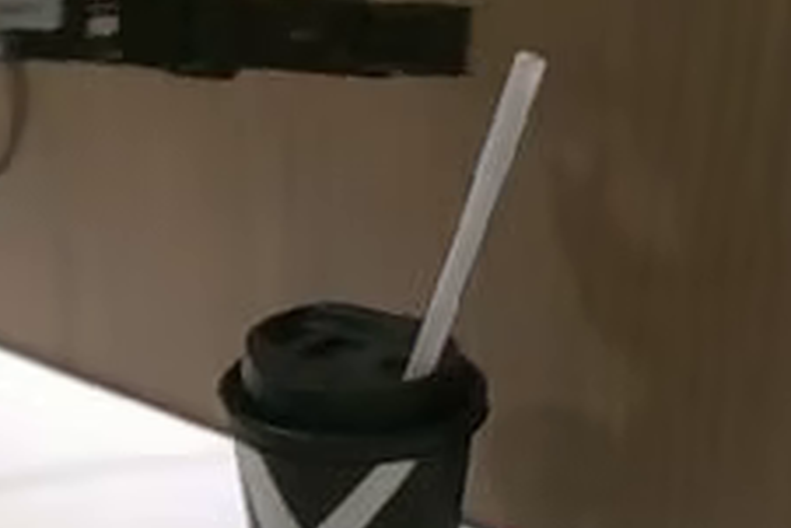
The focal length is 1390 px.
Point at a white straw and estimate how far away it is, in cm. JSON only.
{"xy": [453, 284], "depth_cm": 42.6}
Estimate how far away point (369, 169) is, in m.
0.541
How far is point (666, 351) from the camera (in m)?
0.482
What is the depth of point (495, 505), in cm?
55.7
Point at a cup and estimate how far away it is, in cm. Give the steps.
Location: (351, 449)
Endpoints: (243, 487), (463, 487)
Size in pixels = 463 - 243 = 220 px
Physical size: about 7.2 cm
Depth = focal length * physical size / size in pixels = 1390 * 7.2 / 220 = 45.5 cm
